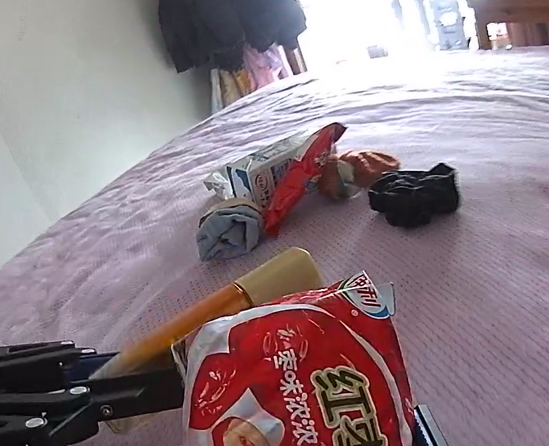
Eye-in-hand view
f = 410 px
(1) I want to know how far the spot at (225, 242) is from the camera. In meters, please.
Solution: 0.335 meters
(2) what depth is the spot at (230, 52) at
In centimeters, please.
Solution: 222.3 centimeters
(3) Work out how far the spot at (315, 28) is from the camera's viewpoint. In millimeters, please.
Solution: 2700 millimeters
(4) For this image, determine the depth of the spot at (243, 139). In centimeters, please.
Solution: 76.0 centimeters
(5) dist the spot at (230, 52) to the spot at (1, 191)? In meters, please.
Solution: 1.437 meters
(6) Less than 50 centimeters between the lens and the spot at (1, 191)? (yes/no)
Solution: No
